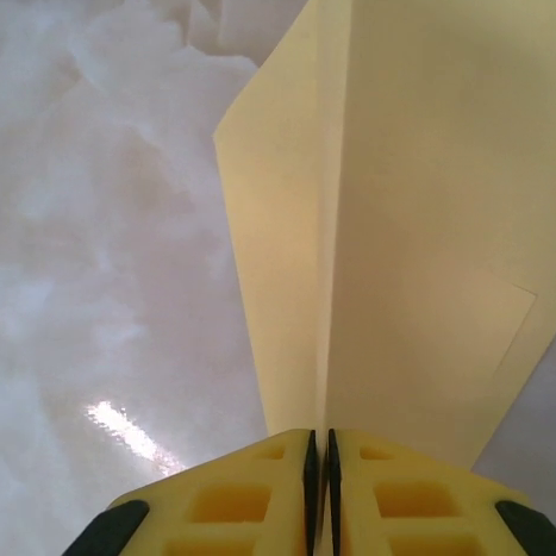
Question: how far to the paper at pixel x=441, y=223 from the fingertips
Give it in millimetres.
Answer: 56

